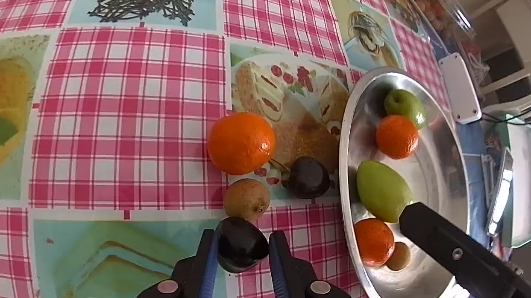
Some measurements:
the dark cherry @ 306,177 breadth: 29 millimeters
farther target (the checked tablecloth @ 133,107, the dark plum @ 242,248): the checked tablecloth
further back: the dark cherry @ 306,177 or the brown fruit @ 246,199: the dark cherry
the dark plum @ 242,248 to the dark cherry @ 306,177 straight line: 66 millimeters
